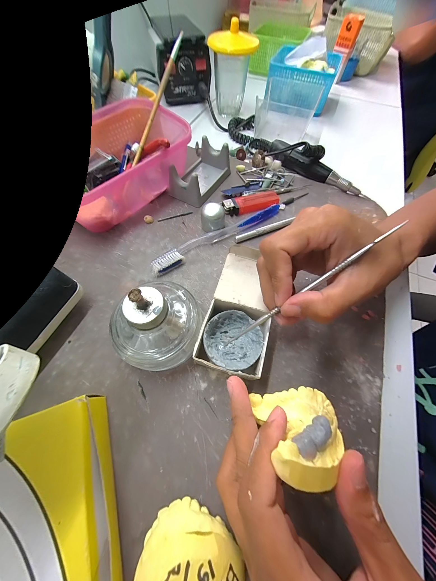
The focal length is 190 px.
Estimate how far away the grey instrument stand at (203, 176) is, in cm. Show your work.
Edge pixels: (225, 143), (175, 198)
True size parallel to the image plane ≈ 10.8 cm
Size in pixels = sqrt((225 - 175)^2 + (198 - 143)^2) = 74 px
Depth = focal length * true size / size in pixels = 190 * 10.8 / 74 = 27.7 cm
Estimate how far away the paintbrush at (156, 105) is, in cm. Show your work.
Edge pixels: (182, 31), (133, 167)
True size parallel to the image plane ≈ 19.1 cm
Size in pixels = sqrt((182 - 133)^2 + (167 - 31)^2) = 145 px
Depth = focal length * true size / size in pixels = 190 * 19.1 / 145 = 25.0 cm
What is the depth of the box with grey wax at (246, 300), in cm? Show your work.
Edge pixels: (258, 249), (222, 371)
True size parallel to the image plane ≈ 11.7 cm
Size in pixels = sqrt((258 - 222)^2 + (371 - 249)^2) = 127 px
Depth = focal length * true size / size in pixels = 190 * 11.7 / 127 = 17.5 cm
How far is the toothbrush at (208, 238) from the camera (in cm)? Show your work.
Edge pixels: (152, 269), (278, 204)
True size parallel to the image plane ≈ 18.0 cm
Size in pixels = sqrt((278 - 152)^2 + (269 - 204)^2) = 142 px
Depth = focal length * true size / size in pixels = 190 * 18.0 / 142 = 24.1 cm
